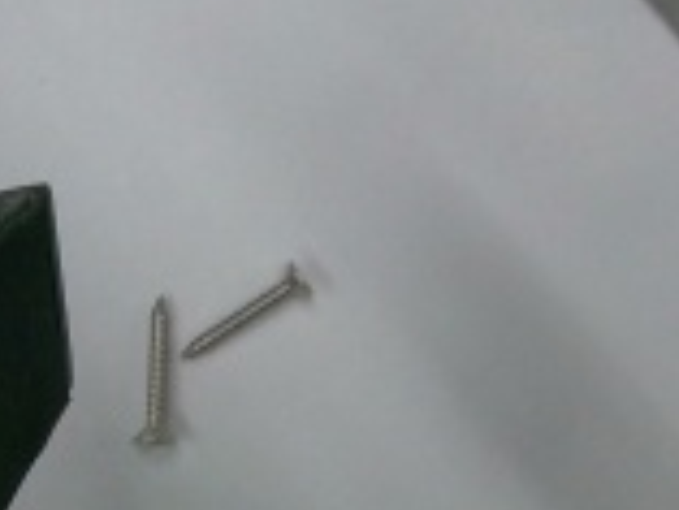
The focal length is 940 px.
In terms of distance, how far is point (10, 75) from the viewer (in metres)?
0.171

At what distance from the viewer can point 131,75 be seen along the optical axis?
0.561 feet

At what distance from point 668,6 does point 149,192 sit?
0.103m

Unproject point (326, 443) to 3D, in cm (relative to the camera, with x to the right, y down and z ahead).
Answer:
(-0.2, 3.1, 16.2)

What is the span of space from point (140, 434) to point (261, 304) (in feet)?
0.094

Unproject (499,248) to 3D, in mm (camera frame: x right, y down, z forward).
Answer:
(29, -1, 167)

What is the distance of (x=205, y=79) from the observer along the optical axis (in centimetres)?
17.1

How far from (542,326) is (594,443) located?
0.021 meters

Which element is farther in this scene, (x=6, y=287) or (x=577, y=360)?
(x=577, y=360)

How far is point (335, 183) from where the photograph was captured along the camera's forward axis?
0.168 meters

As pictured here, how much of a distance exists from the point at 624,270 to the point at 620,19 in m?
0.048

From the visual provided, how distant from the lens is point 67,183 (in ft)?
0.551

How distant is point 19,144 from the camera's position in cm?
16.9

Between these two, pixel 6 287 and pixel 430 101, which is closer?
pixel 6 287

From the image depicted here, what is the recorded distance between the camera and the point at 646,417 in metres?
0.162

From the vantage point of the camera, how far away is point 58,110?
17.0 centimetres

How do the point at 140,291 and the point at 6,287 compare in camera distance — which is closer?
the point at 6,287

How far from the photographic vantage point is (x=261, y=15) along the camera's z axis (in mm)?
173

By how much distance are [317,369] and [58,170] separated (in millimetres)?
57

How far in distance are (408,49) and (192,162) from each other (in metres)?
0.045

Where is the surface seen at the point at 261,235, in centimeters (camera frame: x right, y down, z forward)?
(-1.3, -0.4, 16.7)
